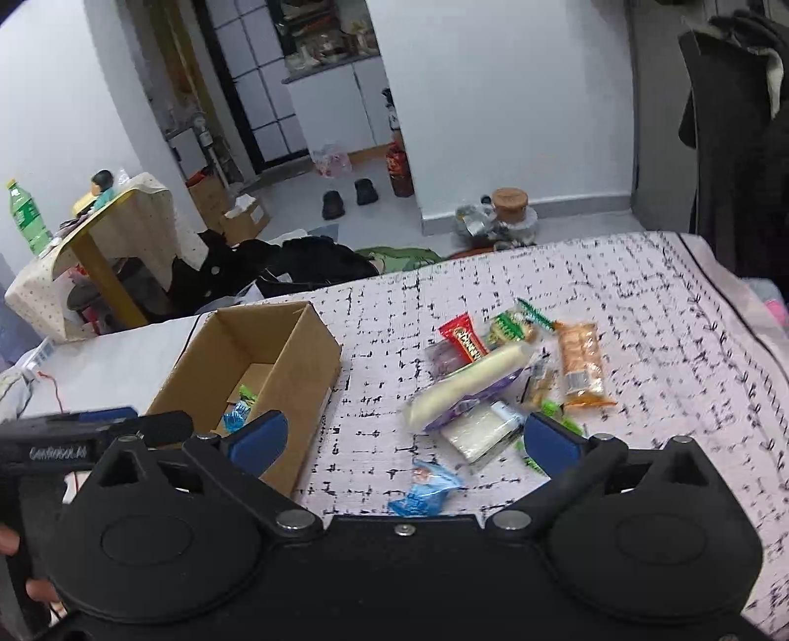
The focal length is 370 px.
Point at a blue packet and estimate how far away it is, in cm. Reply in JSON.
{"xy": [425, 497], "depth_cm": 26.7}
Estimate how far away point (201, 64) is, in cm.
220.7
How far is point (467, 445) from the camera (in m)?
0.301
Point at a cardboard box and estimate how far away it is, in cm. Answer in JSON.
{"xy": [272, 335], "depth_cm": 42.5}
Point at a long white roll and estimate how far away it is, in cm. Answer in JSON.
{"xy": [434, 406], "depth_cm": 30.3}
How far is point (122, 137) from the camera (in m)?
1.120
